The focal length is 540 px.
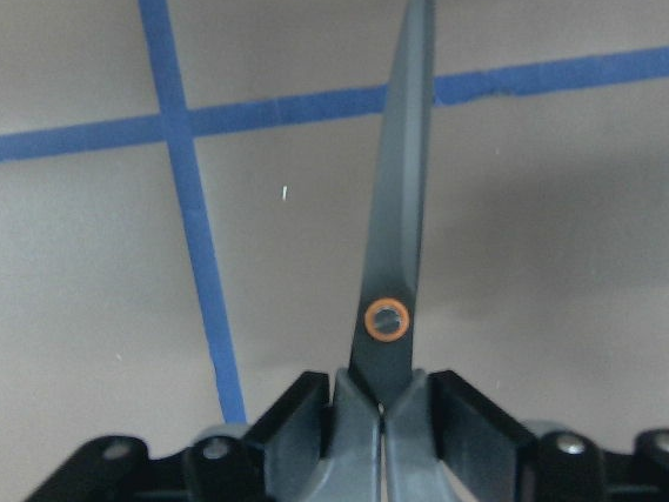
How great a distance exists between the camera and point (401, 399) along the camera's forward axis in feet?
0.44

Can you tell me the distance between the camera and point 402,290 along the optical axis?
136 millimetres

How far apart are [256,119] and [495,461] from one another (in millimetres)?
143

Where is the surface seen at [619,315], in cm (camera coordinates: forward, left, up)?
(21.0, -10.9, -2.5)

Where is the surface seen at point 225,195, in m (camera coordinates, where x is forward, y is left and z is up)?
(0.209, 0.042, 0.021)

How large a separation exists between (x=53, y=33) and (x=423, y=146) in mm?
151

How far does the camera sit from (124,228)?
21.5cm

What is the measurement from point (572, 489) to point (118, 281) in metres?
0.18

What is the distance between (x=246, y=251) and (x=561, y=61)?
0.441 feet

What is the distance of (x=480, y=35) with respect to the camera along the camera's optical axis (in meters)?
0.19

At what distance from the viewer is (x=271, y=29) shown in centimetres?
19.4

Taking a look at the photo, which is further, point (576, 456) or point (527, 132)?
point (527, 132)

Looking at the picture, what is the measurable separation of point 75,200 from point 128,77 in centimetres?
5.3

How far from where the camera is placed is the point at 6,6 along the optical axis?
0.652 feet

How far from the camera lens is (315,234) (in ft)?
0.69

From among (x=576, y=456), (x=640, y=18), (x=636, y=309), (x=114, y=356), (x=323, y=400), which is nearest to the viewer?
(x=576, y=456)

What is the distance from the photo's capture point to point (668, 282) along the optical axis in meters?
0.20

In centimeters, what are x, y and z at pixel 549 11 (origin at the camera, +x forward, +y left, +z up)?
(18.4, -7.4, 8.2)

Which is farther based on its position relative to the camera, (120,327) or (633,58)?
(120,327)

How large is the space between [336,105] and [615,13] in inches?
3.94

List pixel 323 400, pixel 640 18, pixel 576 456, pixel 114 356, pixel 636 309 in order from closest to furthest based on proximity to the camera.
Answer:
1. pixel 576 456
2. pixel 323 400
3. pixel 640 18
4. pixel 636 309
5. pixel 114 356

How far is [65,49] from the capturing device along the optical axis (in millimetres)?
201

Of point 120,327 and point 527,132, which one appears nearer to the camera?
point 527,132
